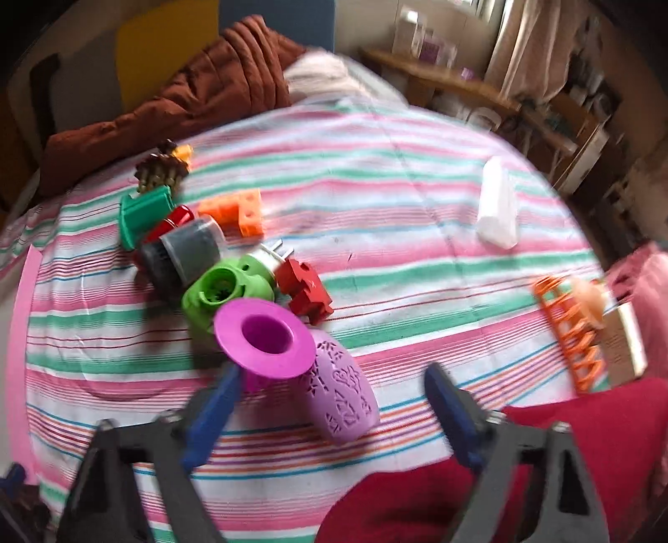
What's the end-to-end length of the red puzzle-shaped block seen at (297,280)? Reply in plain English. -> I'd say 0.047 meters.
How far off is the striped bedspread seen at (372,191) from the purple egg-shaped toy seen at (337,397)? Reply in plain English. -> approx 0.211 meters
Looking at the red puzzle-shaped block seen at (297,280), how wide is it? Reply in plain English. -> About 0.023 meters, judging by the image.
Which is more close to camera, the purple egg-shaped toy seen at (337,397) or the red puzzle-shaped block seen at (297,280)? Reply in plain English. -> The purple egg-shaped toy, it seems.
